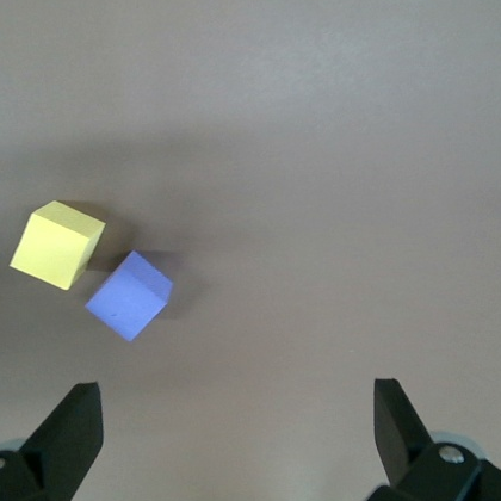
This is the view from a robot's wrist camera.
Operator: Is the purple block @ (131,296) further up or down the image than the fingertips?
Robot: Up.
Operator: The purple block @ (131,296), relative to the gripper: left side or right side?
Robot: Left.
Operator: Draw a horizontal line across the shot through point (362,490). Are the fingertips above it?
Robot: Yes.
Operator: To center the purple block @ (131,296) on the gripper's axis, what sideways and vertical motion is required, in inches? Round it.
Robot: Left by 5 inches and down by 2 inches.
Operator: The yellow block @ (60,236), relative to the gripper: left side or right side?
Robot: Left.
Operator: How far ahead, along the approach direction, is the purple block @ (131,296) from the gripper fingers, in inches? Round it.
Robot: About 12 inches.
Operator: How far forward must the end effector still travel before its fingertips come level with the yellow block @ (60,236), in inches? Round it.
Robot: About 12 inches.
